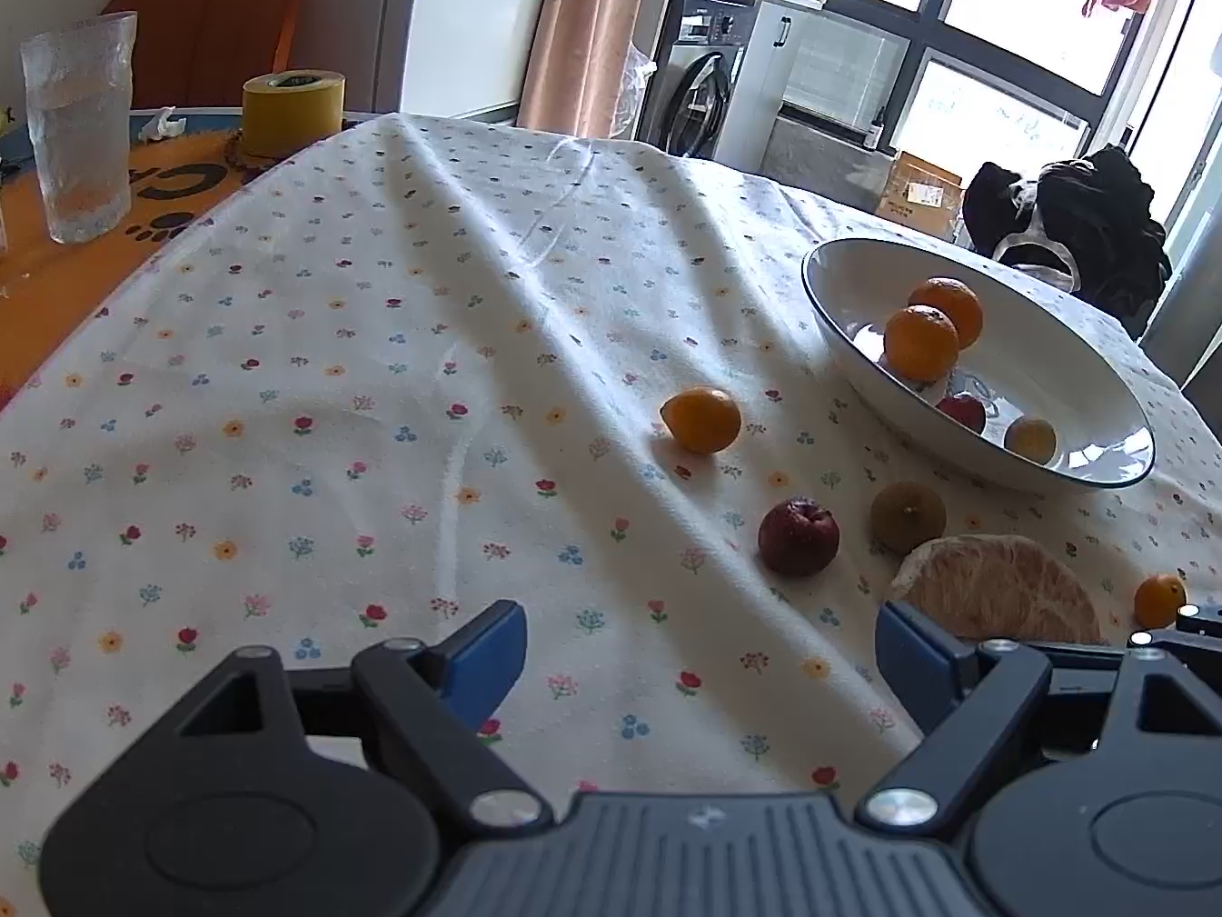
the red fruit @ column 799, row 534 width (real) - 1 inch
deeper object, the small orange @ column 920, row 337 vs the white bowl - the white bowl
